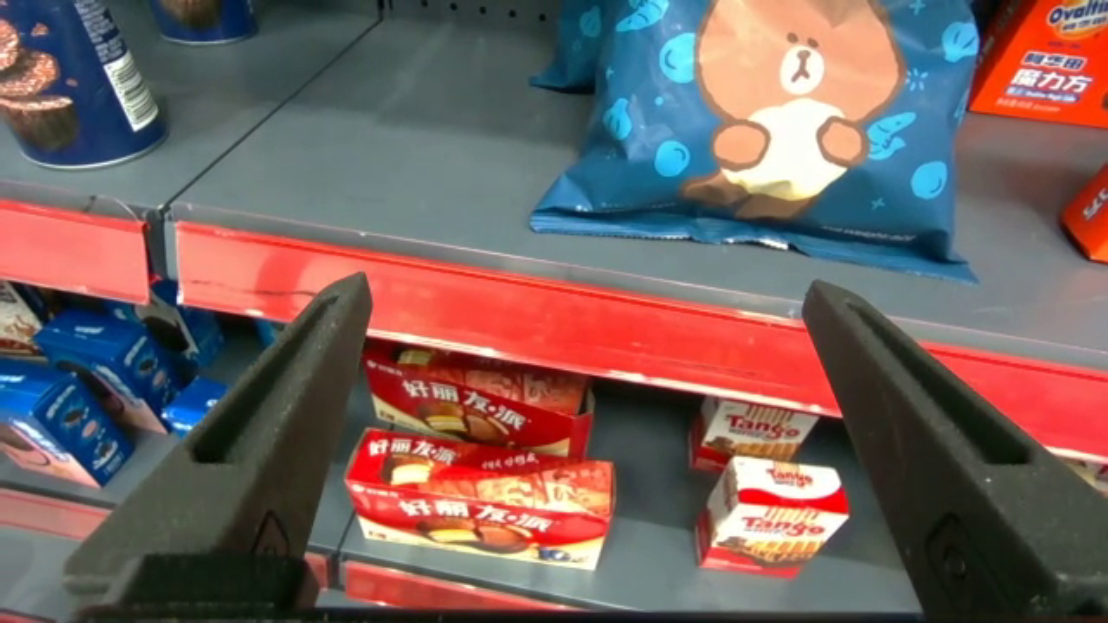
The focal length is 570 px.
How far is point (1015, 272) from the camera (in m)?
0.284
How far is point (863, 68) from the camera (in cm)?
24.3
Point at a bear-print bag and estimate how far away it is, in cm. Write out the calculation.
Location: (779, 113)
Endpoints: (589, 132), (953, 139)
Apparent size = √((953 − 589)² + (139 − 132)²) = 364 px
Actual size ≈ 16.5 cm
Distance from the camera = focal length × actual size / apparent size = 570 × 16.5 / 364 = 25.8 cm
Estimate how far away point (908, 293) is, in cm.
26.7
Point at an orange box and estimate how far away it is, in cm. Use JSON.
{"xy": [1041, 80], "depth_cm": 40.1}
